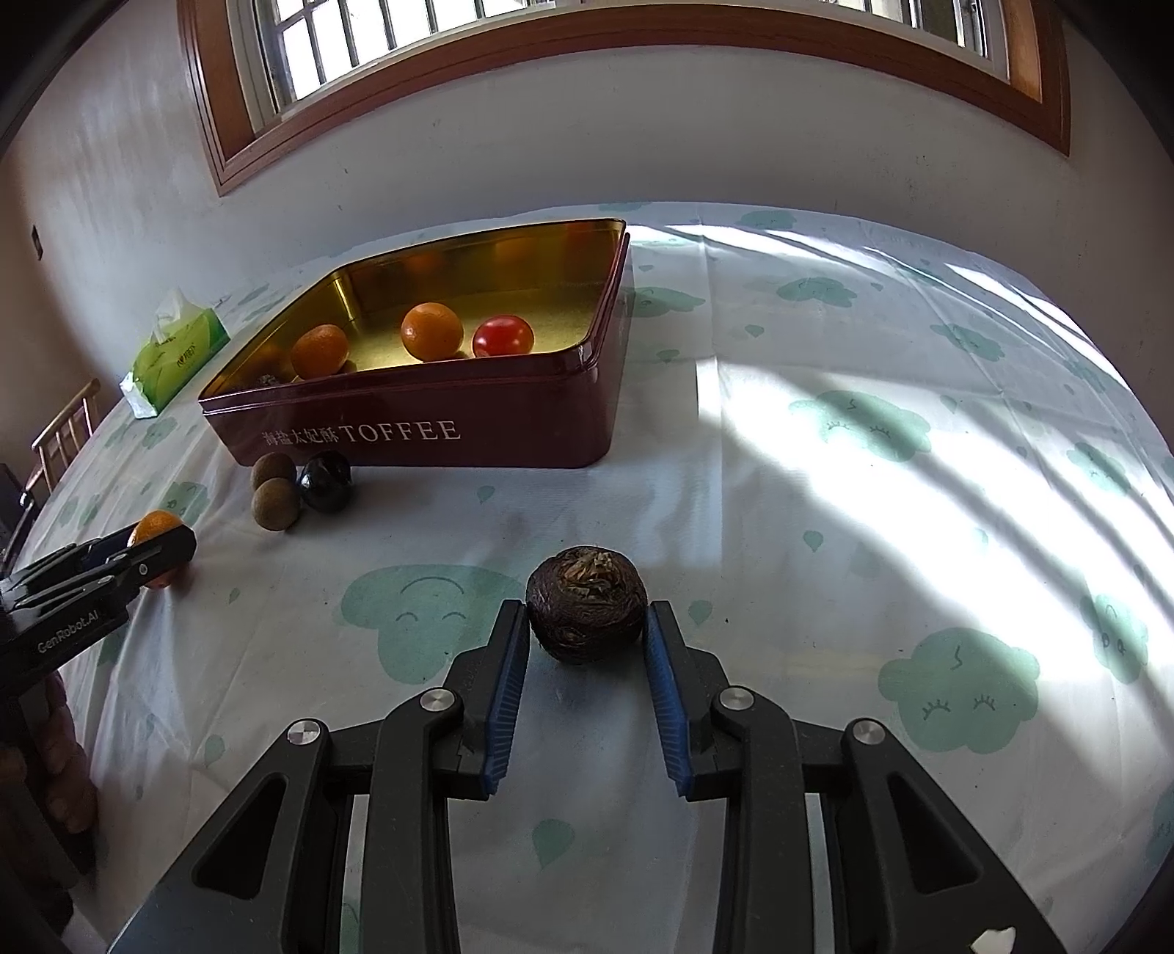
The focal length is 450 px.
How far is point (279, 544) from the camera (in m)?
0.17
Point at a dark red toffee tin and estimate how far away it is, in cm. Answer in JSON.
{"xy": [540, 409], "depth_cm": 15.6}
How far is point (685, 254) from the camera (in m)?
0.32
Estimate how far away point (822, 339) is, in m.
0.22
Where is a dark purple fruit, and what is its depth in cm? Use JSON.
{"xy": [585, 597], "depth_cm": 11.3}
